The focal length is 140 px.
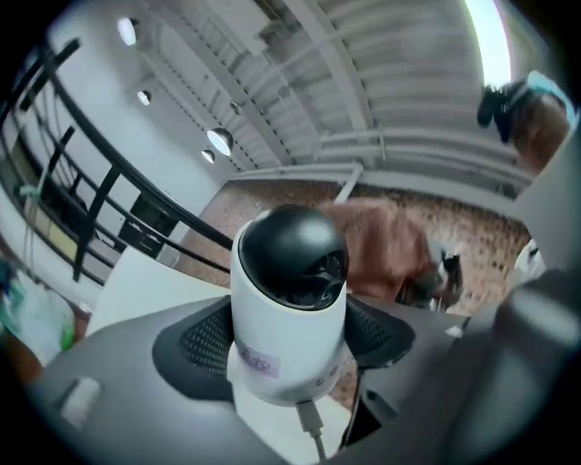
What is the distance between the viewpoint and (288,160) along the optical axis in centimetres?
286.2

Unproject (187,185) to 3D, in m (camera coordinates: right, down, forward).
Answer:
(-3.942, -1.803, 4.378)

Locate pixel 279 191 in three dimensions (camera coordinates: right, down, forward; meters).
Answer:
(-0.200, -0.754, 2.456)

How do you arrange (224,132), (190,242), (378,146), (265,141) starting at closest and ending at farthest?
(378,146), (224,132), (265,141), (190,242)

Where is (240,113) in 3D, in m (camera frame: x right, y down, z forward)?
(-0.765, -1.829, 1.630)

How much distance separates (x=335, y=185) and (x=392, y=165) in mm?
907

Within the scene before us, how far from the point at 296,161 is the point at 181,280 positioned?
3.07 m

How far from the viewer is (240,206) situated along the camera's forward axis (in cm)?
307.7

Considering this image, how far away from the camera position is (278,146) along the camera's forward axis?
259.5 centimetres

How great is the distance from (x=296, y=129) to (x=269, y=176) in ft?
4.11

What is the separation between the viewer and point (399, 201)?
3.764ft

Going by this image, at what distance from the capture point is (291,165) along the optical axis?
2946mm

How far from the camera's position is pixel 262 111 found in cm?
204.1

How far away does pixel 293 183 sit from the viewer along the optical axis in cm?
236.3

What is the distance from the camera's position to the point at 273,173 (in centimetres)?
296.1

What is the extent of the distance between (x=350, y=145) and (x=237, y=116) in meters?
2.69

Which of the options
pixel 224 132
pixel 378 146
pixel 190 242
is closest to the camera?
pixel 378 146

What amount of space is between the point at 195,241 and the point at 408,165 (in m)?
5.20

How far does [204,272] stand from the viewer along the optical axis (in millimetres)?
2439

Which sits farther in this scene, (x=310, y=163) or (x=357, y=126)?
(x=310, y=163)

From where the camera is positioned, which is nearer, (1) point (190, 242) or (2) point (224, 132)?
(2) point (224, 132)

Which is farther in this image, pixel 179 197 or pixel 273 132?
pixel 179 197

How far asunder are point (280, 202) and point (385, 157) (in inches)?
63.16
